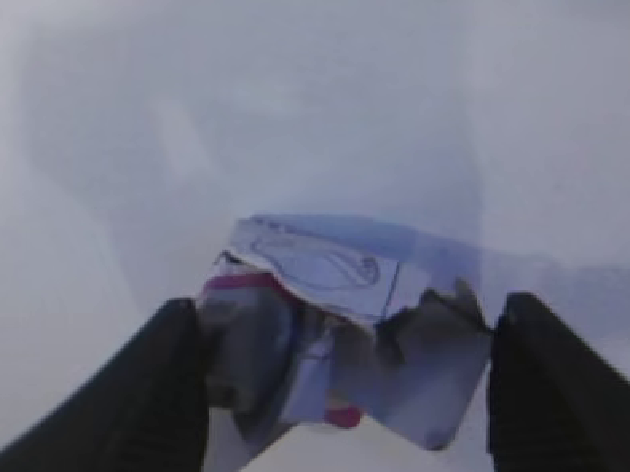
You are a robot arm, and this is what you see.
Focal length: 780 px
viewer distance to pixel (439, 184) - 130 millimetres
point-to-point distance pixel (509, 70)–pixel (160, 120) - 59 millimetres
true distance pixel (295, 434) to pixel (527, 351) - 64 millimetres
pixel (160, 120) z-depth - 134 millimetres
distance camera to pixel (295, 434) - 151 millimetres
pixel (509, 70) range from camera - 121 millimetres
pixel (527, 351) depth from viewpoint - 100 millimetres
